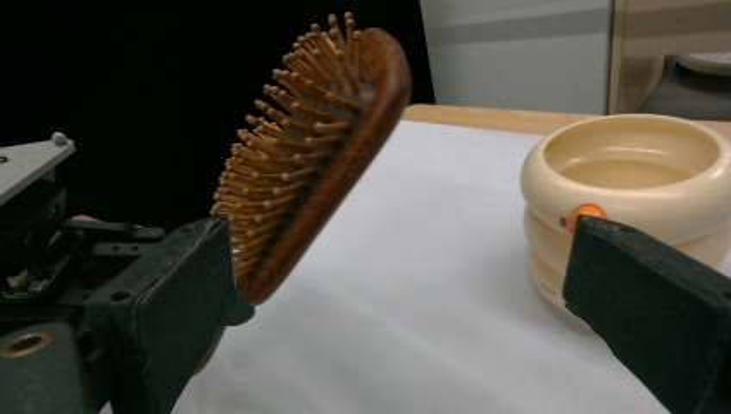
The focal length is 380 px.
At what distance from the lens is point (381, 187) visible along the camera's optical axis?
435 mm

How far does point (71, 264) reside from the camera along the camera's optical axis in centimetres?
19.6

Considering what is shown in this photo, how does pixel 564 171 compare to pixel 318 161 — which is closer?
pixel 318 161

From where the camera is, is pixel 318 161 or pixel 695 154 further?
pixel 695 154

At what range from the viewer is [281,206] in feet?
0.47

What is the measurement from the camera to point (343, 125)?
0.13 meters

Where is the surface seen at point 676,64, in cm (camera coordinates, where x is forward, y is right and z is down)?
(164.4, 138.0, -62.6)

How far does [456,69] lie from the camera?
161.0 centimetres

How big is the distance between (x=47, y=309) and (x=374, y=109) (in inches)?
7.06

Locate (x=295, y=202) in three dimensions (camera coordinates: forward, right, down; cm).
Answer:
(14.3, -2.6, -0.1)

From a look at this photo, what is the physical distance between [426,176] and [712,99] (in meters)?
1.62

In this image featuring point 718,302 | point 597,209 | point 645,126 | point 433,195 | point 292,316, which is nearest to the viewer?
point 718,302

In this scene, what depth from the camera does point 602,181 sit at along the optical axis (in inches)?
9.24

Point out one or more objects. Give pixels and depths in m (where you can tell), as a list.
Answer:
- cream ribbed cup (630,181)
- brush (328,147): 0.132 m

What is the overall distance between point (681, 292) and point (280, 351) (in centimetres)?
27.0

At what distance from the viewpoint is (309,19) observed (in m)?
1.39

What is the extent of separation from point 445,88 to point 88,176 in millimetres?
1401

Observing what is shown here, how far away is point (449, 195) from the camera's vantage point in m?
0.38
